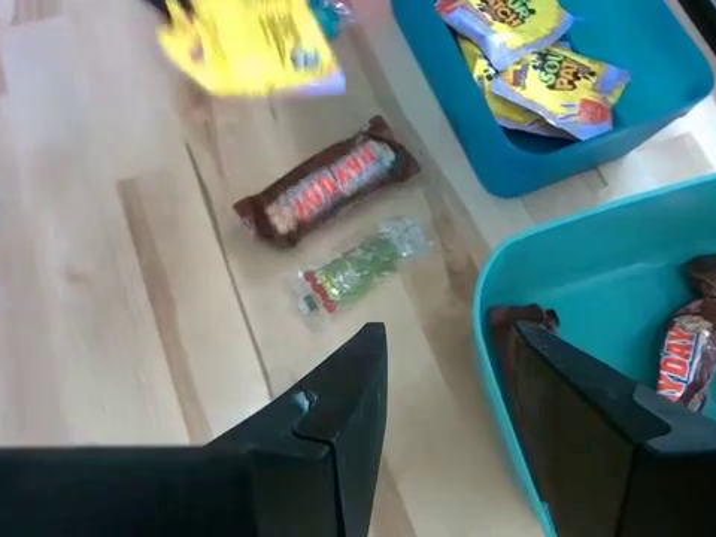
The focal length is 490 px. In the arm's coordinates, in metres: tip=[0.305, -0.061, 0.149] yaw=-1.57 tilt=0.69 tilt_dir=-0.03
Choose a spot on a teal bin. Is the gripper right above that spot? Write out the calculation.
Teal bin: at (597, 284)
Going straight down, the gripper lands at: (426, 399)
Offset right in the picture ≈ 0.098 m
Offset up in the picture ≈ 0.065 m
Picture right, in the arm's axes = (cos(yaw), sin(yaw)) = (cos(-1.57), sin(-1.57)) = (0.001, -1.000)
Picture up, in the arm's axes = (-sin(yaw), cos(yaw)) = (1.000, 0.001)
Move = offset right × picture right + offset up × picture up = 0.098 × (0.001, -1.000) + 0.065 × (1.000, 0.001) = (0.065, -0.098) m
Goal = tip + move = (0.305, -0.061) + (0.065, -0.098) = (0.370, -0.159) m
Distance to move = √(0.065² + (-0.098)²) = 0.118 m
Lined up (within 0.02 m)? 0.118 ≥ 0.02, so no
